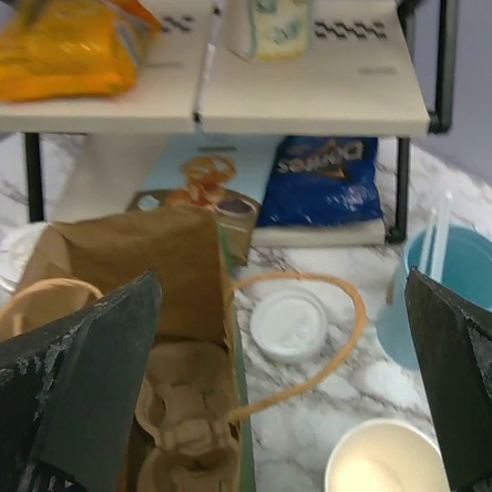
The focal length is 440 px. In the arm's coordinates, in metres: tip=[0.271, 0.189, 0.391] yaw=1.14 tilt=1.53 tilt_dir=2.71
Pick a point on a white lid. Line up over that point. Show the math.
White lid: pixel (289, 320)
Where the gripper would land: (278, 470)
Gap right in the picture ≈ 0.011 m
Gap up in the picture ≈ 0.159 m
Picture right, in the arm's axes = (cos(yaw), sin(yaw)) = (cos(1.14), sin(1.14)) = (0.418, 0.909)
Picture up, in the arm's axes = (-sin(yaw), cos(yaw)) = (-0.909, 0.418)
Move = gap right × picture right + gap up × picture up = 0.011 × (0.418, 0.909) + 0.159 × (-0.909, 0.418) = (-0.140, 0.076) m
New position = tip + move = (0.271, 0.189) + (-0.140, 0.076) = (0.131, 0.265) m
Distance to move = √((-0.140)² + 0.076²) = 0.159 m
Lined up to begin with (within 0.02 m)? 0.159 ≥ 0.02, so no
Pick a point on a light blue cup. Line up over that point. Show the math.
Light blue cup: pixel (477, 269)
Where the gripper would land: (278, 470)
Gap right in the picture ≈ 0.211 m
Gap up in the picture ≈ 0.174 m
Picture right, in the arm's axes = (cos(yaw), sin(yaw)) = (cos(1.14), sin(1.14)) = (0.418, 0.909)
Picture up, in the arm's axes = (-sin(yaw), cos(yaw)) = (-0.909, 0.418)
Move = gap right × picture right + gap up × picture up = 0.211 × (0.418, 0.909) + 0.174 × (-0.909, 0.418) = (-0.070, 0.265) m
New position = tip + move = (0.271, 0.189) + (-0.070, 0.265) = (0.201, 0.454) m
Distance to move = √((-0.070)² + 0.265²) = 0.274 m
Lined up to begin with (within 0.02 m)? 0.274 ≥ 0.02, so no
